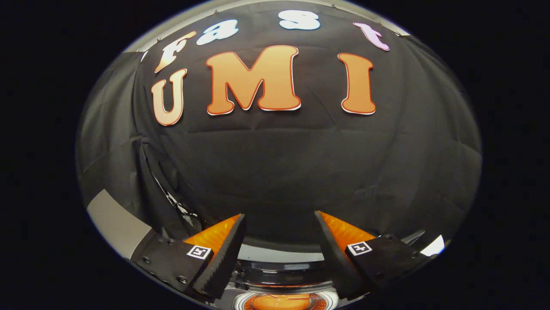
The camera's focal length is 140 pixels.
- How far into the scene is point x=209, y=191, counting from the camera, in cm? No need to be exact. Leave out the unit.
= 68
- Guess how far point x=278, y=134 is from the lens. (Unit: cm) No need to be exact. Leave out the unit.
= 50
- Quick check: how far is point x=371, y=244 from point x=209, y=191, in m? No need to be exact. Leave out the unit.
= 0.78
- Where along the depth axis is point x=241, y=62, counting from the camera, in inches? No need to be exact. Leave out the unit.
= 16
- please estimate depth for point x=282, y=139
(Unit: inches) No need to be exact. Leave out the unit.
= 20
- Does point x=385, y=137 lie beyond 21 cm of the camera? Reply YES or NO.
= YES
